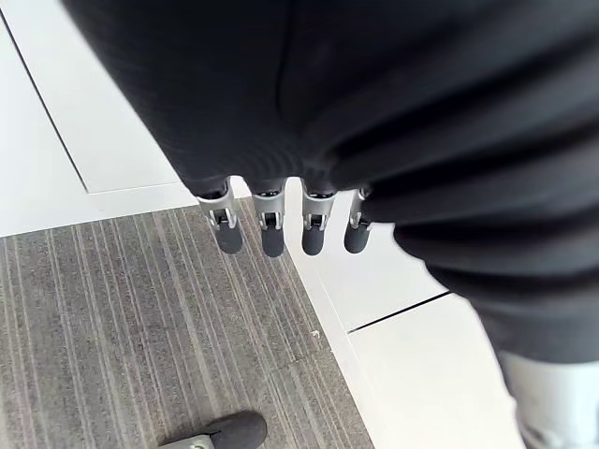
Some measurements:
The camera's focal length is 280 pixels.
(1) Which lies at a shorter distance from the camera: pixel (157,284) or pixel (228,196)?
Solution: I'd say pixel (228,196).
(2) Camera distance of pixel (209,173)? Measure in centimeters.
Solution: Estimated at 8.3 centimeters.
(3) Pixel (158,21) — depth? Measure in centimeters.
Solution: Approximately 4.4 centimeters.
